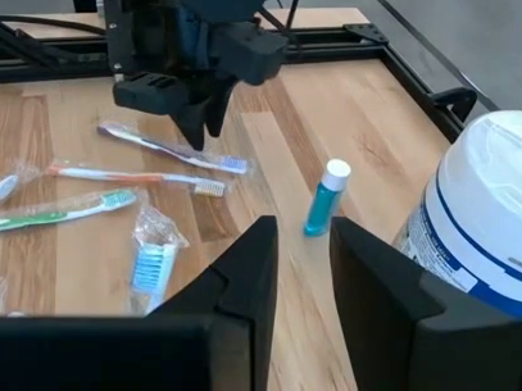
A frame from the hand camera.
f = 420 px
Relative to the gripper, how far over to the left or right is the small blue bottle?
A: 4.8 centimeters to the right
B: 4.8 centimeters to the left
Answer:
A
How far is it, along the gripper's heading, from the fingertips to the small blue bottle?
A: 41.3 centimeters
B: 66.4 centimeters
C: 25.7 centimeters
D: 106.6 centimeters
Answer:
C
